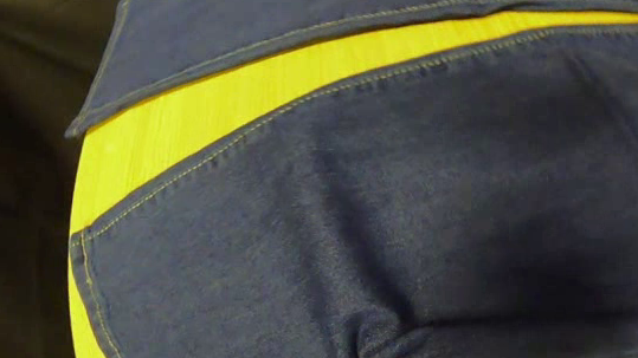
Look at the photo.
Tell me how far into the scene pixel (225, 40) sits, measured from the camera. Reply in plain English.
Pixel (225, 40) sits about 23.7 centimetres away.
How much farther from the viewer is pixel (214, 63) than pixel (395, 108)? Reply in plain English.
Just about 6.0 centimetres.
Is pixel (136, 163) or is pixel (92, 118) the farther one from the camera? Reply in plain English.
pixel (92, 118)
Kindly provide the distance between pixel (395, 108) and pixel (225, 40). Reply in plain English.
It's about 13.8 centimetres.
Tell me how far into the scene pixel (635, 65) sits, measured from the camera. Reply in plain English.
About 14.2 centimetres from the camera.
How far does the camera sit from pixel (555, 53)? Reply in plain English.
15.9 centimetres or so.
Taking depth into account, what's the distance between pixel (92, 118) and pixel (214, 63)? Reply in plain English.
I'd say 11.7 centimetres.
